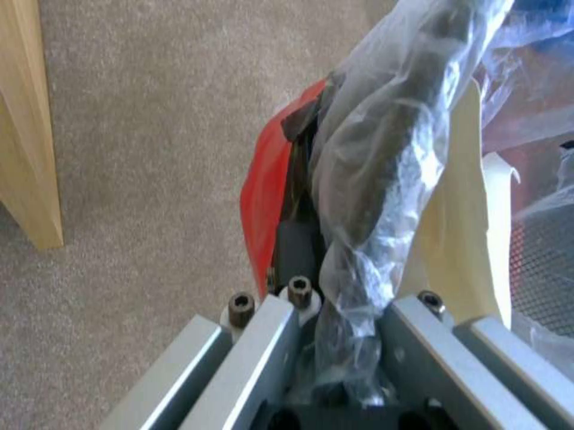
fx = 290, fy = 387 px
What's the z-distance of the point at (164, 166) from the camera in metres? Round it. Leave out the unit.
0.39
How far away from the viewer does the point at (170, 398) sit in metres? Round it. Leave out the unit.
0.07
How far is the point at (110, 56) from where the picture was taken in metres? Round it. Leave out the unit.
0.39
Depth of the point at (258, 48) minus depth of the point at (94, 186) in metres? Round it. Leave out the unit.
0.18
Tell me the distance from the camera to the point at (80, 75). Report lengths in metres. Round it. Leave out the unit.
0.37
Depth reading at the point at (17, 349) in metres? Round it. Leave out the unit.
0.28
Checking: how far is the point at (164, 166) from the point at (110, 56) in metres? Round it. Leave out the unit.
0.13
